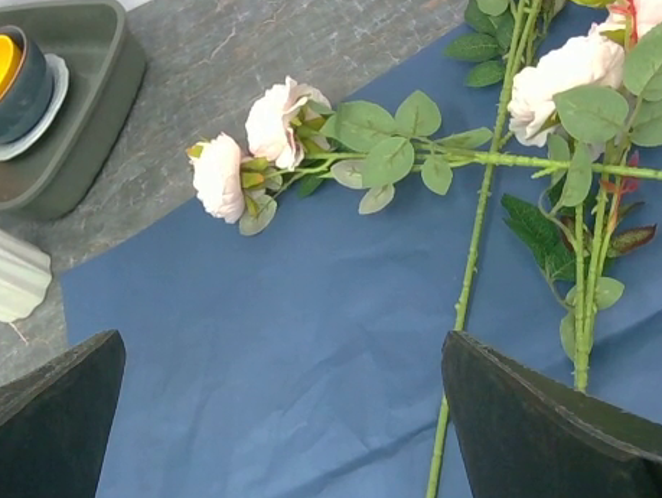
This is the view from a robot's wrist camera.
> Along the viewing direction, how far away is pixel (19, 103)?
The depth is 59.3 centimeters.
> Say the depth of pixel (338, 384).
Pixel (338, 384) sits about 38.3 centimeters away.
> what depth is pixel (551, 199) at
35.1 centimeters.
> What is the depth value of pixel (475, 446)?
Depth: 12.6 centimeters.
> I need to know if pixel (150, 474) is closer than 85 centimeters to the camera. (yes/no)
yes
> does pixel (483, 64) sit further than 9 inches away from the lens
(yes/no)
yes
